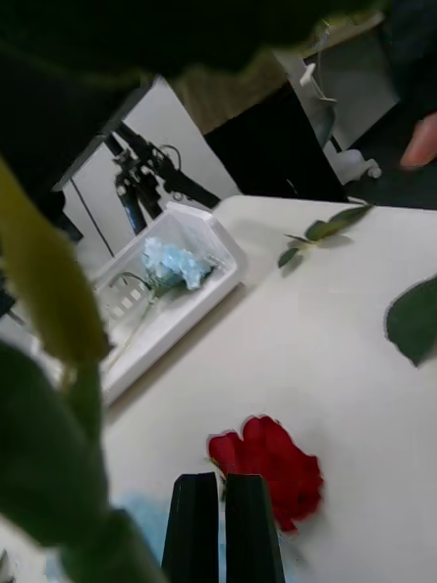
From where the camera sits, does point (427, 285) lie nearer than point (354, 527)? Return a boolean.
false
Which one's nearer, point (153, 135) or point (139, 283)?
point (139, 283)
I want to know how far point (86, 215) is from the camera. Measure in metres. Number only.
2.102
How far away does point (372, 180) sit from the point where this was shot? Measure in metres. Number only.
2.081
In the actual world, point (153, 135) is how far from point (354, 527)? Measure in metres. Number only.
2.123
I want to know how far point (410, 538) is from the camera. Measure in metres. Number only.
0.239
